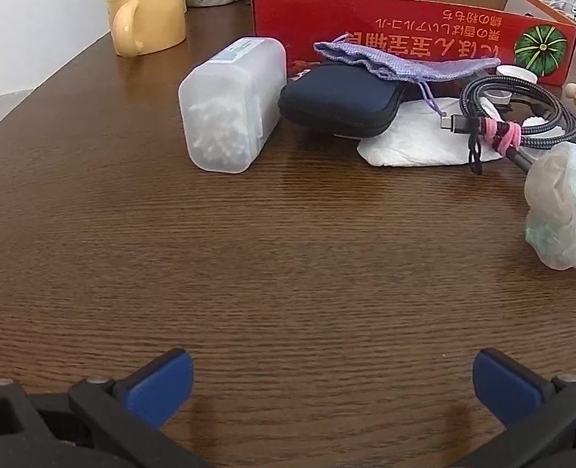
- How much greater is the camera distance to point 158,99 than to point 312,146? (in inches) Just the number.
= 3.3
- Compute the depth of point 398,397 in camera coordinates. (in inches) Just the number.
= 6.1
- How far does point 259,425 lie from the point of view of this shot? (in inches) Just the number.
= 6.0
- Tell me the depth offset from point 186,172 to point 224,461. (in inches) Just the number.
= -5.4
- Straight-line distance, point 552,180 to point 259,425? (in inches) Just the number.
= 6.6
